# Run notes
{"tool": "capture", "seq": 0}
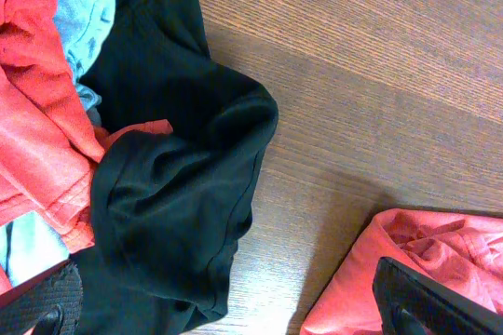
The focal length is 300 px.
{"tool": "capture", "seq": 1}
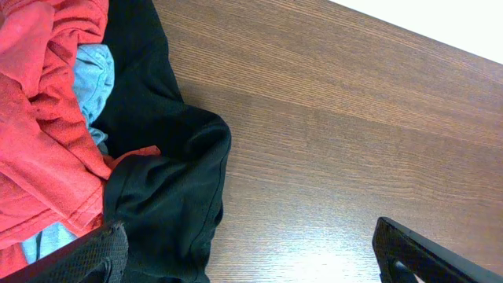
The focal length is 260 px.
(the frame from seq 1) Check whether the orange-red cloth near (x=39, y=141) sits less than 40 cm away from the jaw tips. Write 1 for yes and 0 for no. 1
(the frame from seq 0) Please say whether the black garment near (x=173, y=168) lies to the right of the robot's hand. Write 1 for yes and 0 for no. 0
